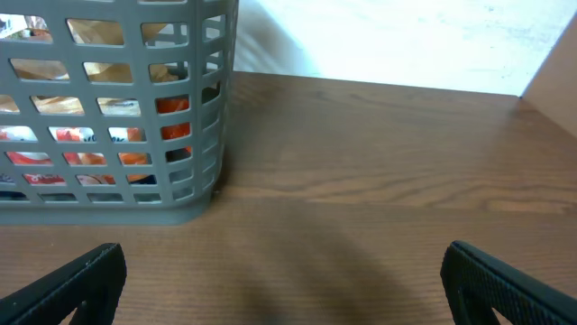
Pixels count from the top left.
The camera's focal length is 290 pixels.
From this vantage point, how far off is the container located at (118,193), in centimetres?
24
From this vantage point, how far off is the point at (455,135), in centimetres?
47
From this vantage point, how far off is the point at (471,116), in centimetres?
53
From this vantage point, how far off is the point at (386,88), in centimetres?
59
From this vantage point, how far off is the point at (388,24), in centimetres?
53
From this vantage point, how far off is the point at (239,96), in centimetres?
51
